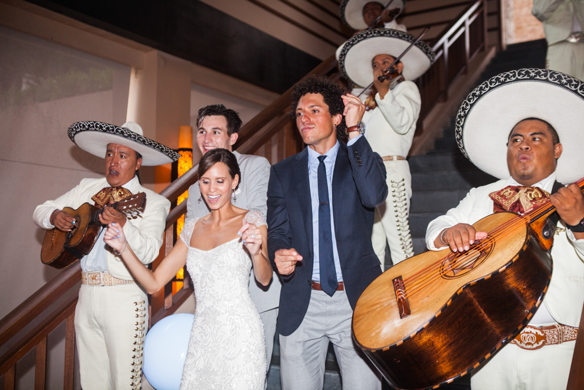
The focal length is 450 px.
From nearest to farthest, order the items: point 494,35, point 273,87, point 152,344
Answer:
1. point 152,344
2. point 273,87
3. point 494,35

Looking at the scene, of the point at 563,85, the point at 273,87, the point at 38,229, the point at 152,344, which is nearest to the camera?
the point at 563,85

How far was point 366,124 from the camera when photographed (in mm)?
3295

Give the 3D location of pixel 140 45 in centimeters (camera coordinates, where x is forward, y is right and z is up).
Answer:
(459, -155, 152)

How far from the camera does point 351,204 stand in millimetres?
1916

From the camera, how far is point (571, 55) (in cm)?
334

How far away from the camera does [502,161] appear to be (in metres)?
2.06

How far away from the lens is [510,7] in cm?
805

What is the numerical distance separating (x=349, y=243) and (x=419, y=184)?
261cm

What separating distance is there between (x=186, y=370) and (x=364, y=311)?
2.86 ft

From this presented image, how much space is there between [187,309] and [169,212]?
0.83m

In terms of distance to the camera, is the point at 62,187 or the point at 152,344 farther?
the point at 62,187

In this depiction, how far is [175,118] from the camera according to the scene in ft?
16.5

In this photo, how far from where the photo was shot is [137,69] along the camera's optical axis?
190 inches

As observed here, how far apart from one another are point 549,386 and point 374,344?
0.71m

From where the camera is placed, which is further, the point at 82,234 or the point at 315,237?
the point at 82,234

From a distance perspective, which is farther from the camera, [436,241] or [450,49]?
[450,49]

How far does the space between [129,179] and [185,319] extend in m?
0.93

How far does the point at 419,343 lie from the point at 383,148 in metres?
1.89

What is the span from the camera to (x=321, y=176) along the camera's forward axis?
6.46ft

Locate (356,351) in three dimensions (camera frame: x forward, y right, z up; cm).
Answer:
(183, 26, -63)

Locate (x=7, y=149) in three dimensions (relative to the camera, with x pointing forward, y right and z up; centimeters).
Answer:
(395, -249, 40)

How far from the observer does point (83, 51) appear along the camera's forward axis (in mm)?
4398
